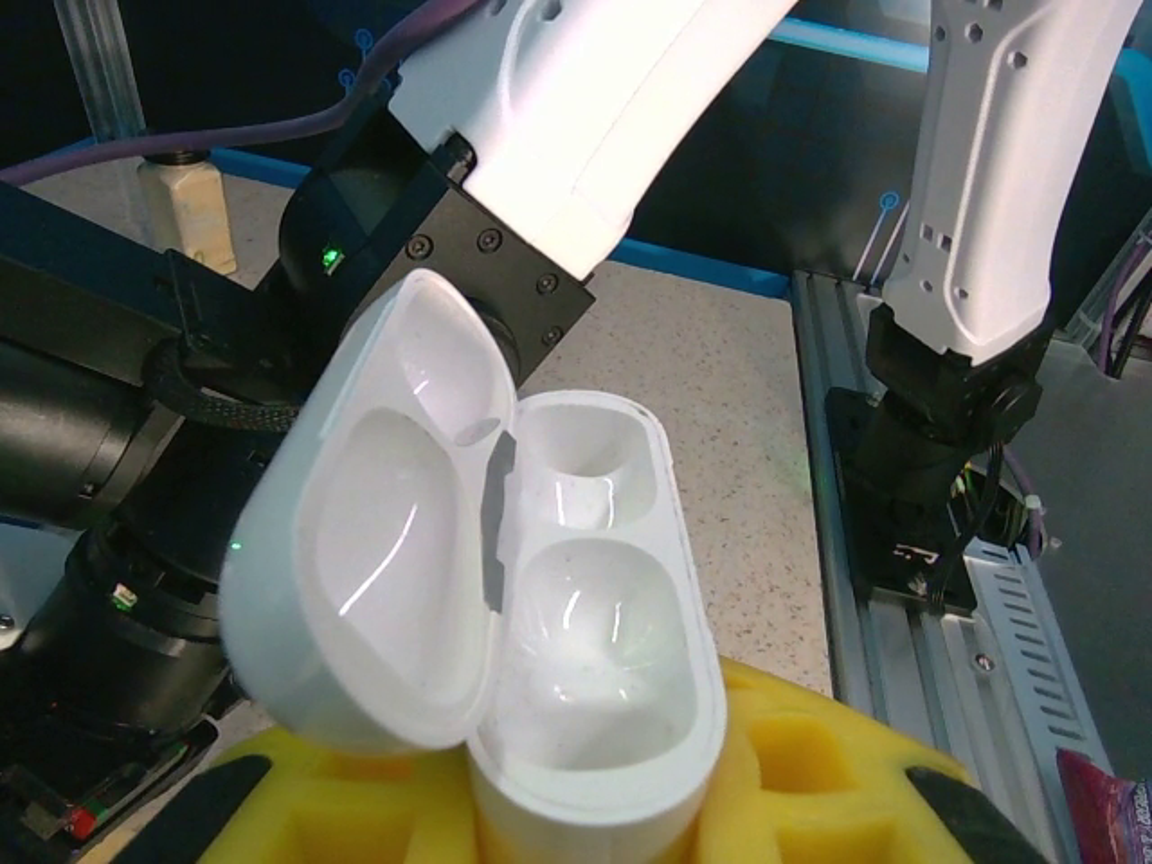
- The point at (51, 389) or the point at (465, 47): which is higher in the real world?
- The point at (465, 47).
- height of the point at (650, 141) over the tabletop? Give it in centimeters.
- ~25 cm.
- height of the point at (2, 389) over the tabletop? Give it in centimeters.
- ~20 cm.
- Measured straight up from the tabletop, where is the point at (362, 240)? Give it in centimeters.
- ~22 cm.
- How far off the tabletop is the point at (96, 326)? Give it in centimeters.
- ~21 cm.
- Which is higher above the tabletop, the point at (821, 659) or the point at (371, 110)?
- The point at (371, 110).
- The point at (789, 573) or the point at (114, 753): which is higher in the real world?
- The point at (114, 753).
